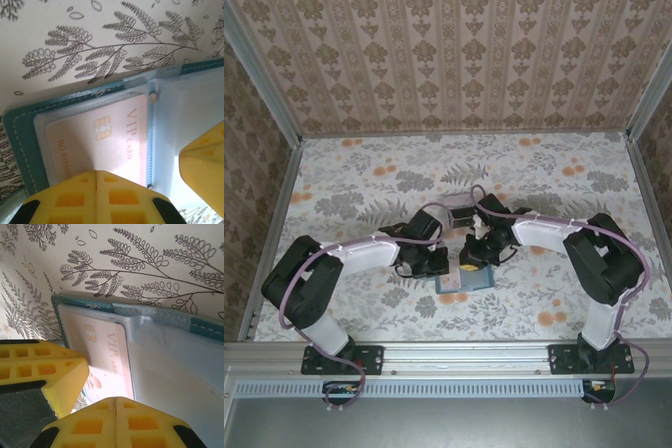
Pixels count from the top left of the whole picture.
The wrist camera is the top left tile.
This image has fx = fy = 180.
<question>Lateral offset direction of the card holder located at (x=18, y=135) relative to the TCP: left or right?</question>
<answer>left</answer>
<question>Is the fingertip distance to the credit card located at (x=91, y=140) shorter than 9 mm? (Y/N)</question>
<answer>N</answer>
